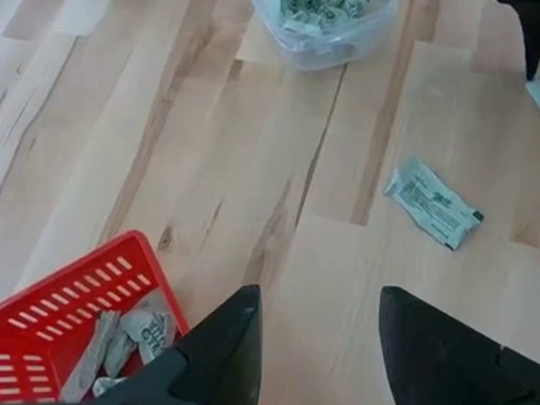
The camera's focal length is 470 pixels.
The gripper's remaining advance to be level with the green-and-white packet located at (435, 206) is 19.0 centimetres.
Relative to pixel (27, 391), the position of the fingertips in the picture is higher.
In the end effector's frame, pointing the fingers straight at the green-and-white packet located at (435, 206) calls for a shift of 8.9 centimetres to the right and 3.6 centimetres down.
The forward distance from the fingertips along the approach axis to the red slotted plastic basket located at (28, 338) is 14.5 centimetres.
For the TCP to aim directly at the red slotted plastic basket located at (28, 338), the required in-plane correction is 16.2 centimetres to the left and 10.6 centimetres down.
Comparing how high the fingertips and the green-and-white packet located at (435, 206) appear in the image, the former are lower.
